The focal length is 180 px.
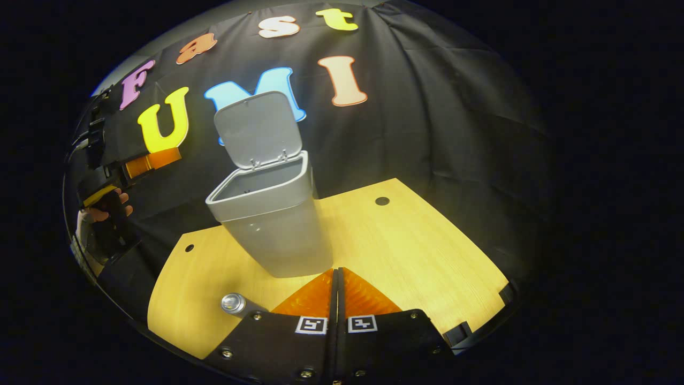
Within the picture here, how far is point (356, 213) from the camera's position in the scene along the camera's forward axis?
0.584 metres

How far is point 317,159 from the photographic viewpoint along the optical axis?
2.197 feet

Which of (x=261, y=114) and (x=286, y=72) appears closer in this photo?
(x=261, y=114)

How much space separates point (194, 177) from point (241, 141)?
1.359ft

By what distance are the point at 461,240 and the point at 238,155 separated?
630 mm

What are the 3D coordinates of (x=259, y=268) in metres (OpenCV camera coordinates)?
(-0.227, 0.235, 0.391)

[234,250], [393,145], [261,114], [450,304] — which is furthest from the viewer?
[393,145]

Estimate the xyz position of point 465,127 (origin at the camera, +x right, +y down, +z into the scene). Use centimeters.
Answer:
(54.5, -33.0, 55.3)

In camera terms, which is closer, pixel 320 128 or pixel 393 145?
pixel 320 128

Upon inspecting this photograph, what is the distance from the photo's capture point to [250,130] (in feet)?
1.081

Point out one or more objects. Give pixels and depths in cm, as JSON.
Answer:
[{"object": "bin", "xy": [272, 219], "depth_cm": 27.9}, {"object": "can", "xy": [235, 303], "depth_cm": 19.1}]

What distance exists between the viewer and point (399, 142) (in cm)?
72.3

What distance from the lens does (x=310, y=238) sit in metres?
0.330

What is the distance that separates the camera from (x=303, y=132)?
0.601 m

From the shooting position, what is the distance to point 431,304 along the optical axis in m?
0.234

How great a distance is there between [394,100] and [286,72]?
0.475m

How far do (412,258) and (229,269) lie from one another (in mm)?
510

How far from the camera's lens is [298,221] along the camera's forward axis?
0.296 metres
